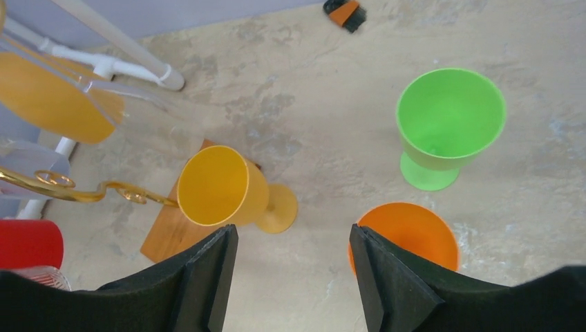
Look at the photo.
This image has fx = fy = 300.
Q1. I'd like the distance from the camera to the point at (520, 266). Give it in inches. Roughly is fine. Say it as you would aloud.
A1. Thirteen inches.

Q2. what depth is the point at (233, 198) at
Give it in inches. Roughly is fine. Say it as you would aloud.
A2. Fourteen inches.

Q3. How far from the camera would you say the point at (475, 208) is, in inches? Roughly is fine. Say it as you would aloud.
A3. Fifteen inches.

Q4. How far is the point at (520, 266) to the point at (329, 289), in inches? Roughly is fine. Say it as you would aloud.
A4. Nine inches.

Q5. How far away from the viewer does the point at (367, 192) sit, in inches? Roughly is fine. Say it as you would aloud.
A5. Sixteen inches.

